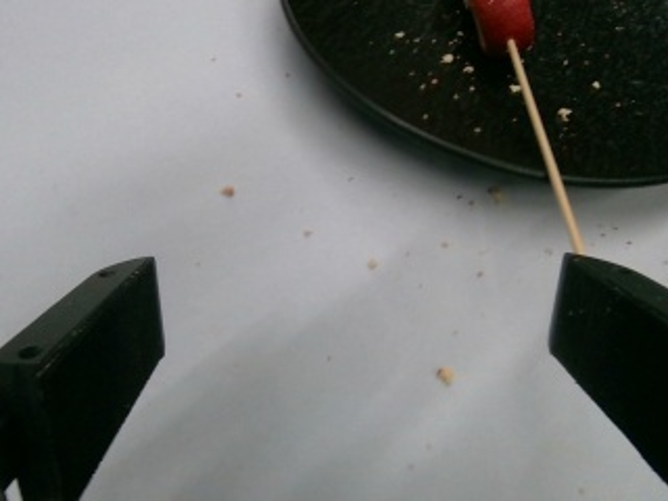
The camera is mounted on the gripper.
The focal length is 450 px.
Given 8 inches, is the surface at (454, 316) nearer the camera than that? yes
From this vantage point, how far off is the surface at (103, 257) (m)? 0.141 meters
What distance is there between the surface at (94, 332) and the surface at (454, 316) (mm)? 107 millimeters
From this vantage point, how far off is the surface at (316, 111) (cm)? 18.1 centimeters
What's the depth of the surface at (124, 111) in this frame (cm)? 17.0 centimeters
